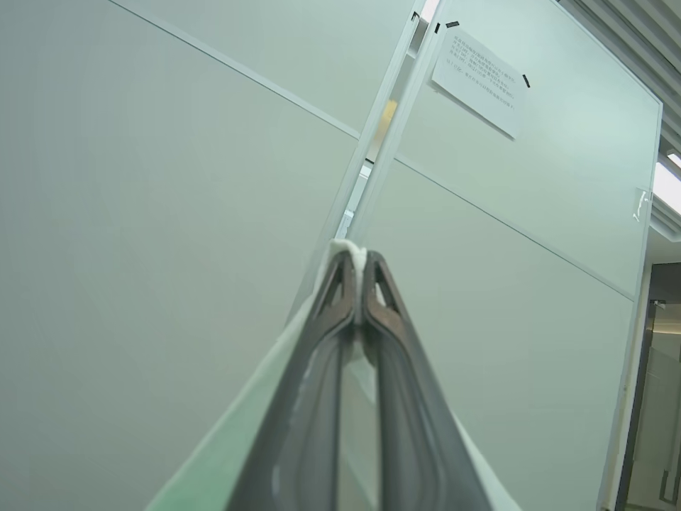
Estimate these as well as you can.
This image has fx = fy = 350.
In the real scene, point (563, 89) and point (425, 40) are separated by 0.506m, point to point.
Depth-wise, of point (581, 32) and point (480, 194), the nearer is point (480, 194).
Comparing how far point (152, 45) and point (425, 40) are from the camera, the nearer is point (152, 45).
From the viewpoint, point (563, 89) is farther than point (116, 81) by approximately 0.392m.
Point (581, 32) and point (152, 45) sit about 1.297m from each other.
